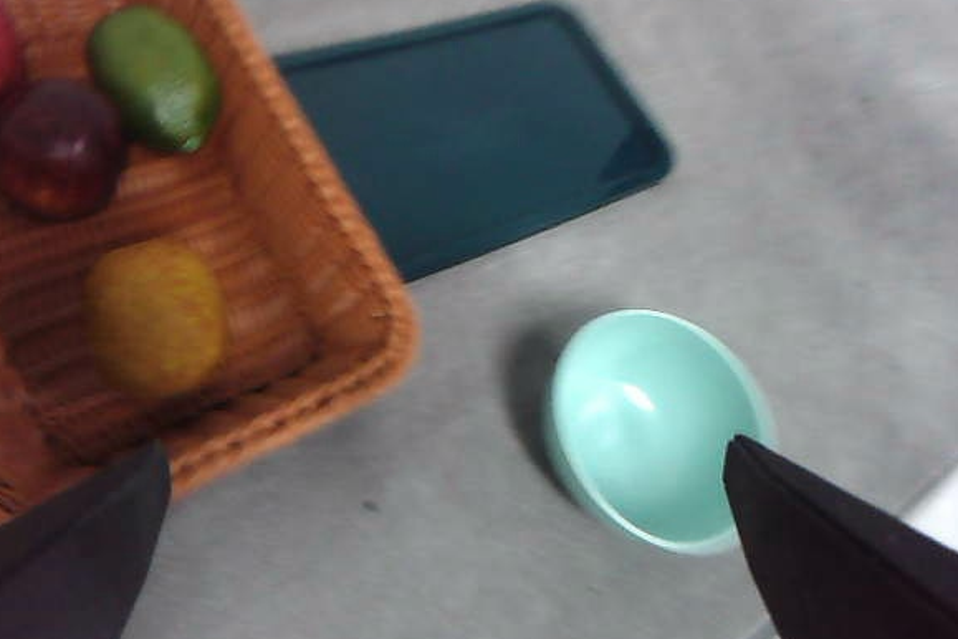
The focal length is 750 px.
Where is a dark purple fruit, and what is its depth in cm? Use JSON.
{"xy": [58, 151], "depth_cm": 33.4}
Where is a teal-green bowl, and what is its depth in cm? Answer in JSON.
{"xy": [649, 403], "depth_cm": 43.7}
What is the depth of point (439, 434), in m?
0.395
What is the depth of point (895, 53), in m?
0.682
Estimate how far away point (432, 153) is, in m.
0.470
